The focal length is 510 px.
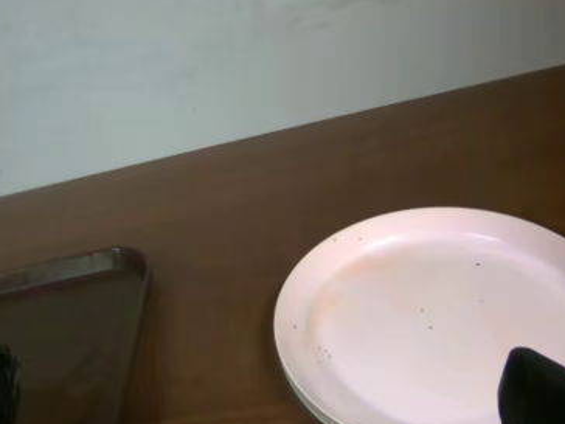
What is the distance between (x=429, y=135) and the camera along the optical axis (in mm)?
524

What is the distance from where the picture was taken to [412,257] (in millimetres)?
354

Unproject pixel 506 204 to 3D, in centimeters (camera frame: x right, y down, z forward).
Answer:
(17.5, -0.7, 40.3)

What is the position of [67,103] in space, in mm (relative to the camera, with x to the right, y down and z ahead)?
(-258, -130, 585)

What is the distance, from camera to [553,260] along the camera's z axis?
1.025 ft

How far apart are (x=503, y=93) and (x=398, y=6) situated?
0.154m

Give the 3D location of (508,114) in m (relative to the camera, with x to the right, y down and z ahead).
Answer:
(0.235, -0.102, 0.531)

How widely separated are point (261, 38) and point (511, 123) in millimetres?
279

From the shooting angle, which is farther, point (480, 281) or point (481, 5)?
point (481, 5)

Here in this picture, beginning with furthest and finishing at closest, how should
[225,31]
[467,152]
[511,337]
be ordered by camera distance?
[225,31] > [467,152] > [511,337]

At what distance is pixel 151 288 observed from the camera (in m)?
0.407

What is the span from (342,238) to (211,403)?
13.9cm

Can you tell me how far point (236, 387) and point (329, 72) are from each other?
1.306ft

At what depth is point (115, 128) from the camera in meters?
0.606

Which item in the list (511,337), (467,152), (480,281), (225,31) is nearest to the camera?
(511,337)

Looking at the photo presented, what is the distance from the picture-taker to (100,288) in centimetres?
42.0

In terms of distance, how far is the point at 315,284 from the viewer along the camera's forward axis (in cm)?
34.5

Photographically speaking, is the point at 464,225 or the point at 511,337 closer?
the point at 511,337

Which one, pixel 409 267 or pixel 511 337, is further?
pixel 409 267

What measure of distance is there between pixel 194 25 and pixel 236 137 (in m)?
0.144

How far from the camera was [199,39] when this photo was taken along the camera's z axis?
557 mm

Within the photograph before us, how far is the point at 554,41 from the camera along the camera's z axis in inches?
23.15

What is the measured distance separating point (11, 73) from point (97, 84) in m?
0.099
